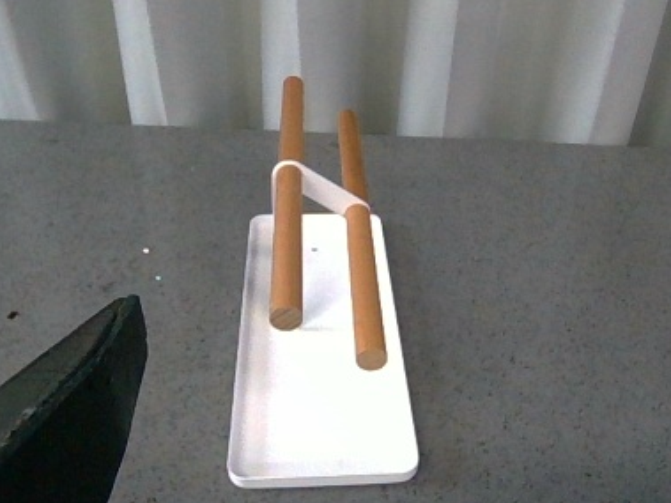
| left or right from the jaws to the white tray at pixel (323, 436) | Left |
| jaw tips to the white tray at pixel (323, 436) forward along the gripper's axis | 20.1cm |
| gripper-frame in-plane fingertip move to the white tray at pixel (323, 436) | 3.0cm to the left, 26.3cm down |
